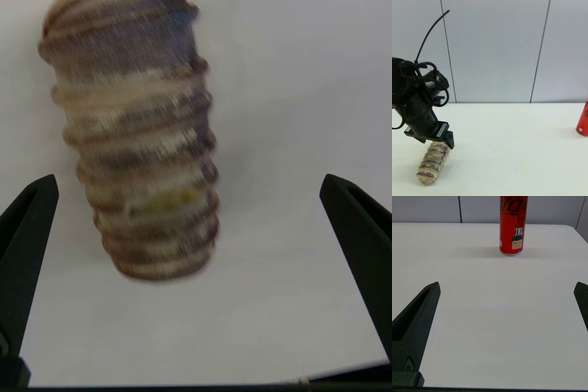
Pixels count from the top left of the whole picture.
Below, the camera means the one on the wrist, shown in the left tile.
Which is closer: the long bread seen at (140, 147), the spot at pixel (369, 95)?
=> The long bread seen at (140, 147).
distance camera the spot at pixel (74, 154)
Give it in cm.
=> 18.8 cm.
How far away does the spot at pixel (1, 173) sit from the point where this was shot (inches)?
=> 7.3 in.
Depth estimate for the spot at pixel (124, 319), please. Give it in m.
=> 0.250 m.
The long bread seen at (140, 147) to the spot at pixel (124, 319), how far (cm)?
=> 15.6 cm.
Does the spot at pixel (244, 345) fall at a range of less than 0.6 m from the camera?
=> Yes.
